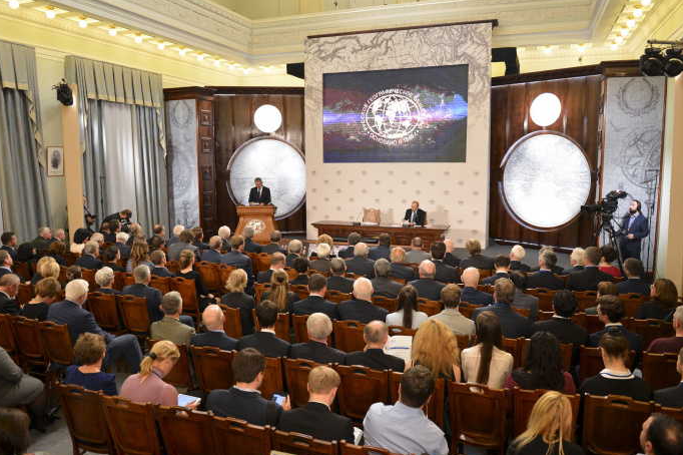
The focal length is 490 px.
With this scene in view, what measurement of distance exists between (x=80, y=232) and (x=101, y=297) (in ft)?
10.9

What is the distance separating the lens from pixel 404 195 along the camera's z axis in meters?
12.6

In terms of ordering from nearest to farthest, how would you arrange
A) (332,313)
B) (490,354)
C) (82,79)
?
1. (490,354)
2. (332,313)
3. (82,79)

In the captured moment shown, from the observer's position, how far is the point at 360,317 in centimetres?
488

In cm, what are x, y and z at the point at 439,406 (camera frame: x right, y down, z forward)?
(67, 123, 340)

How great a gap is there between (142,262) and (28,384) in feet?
10.1

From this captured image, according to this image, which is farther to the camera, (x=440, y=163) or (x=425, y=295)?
(x=440, y=163)

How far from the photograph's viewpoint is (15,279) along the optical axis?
5.05 m

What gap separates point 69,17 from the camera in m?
10.9

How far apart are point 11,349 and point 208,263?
8.77ft

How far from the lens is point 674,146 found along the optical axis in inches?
253

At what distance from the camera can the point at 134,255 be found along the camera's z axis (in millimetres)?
6724

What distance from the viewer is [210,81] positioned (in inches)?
641

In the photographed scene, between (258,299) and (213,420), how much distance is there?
10.6 feet

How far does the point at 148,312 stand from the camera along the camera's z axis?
5.27m

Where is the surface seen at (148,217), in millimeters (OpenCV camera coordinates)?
(-5246, -259, 13467)

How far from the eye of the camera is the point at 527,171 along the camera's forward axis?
40.4ft

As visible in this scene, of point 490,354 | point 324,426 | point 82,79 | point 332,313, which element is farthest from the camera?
point 82,79

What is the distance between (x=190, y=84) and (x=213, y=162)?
2900mm

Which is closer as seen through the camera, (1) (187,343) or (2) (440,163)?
(1) (187,343)

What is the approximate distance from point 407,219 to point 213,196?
19.6 feet

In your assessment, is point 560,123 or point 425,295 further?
point 560,123

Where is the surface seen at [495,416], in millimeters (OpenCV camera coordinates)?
(1026, 1260, 3288)
